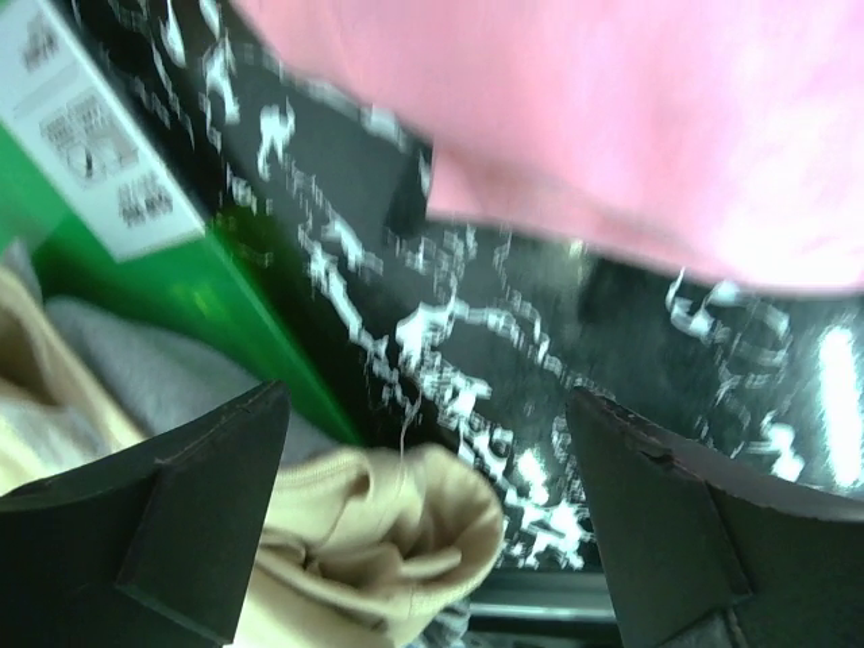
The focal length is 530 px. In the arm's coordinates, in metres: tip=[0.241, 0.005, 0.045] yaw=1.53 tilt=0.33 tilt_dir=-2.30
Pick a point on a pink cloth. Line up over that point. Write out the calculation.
Pink cloth: at (670, 134)
Going straight down, the gripper lands at: (457, 321)
Gap right in the picture ~ 0.050 m
Gap up in the picture ~ 0.068 m
Picture right, in the arm's axes = (cos(yaw), sin(yaw)) = (cos(1.53), sin(1.53)) = (0.041, 0.999)
Picture up, in the arm's axes = (-sin(yaw), cos(yaw)) = (-0.999, 0.041)
Move = gap right * picture right + gap up * picture up = 0.050 * (0.041, 0.999) + 0.068 * (-0.999, 0.041) = (-0.066, 0.053) m
New position = tip + move = (0.241, 0.005) + (-0.066, 0.053) = (0.175, 0.058) m
Distance to move = sqrt((-0.066)**2 + 0.053**2) = 0.085 m
Lined up to begin with (within 0.02 m)? 0.085 >= 0.02, so no
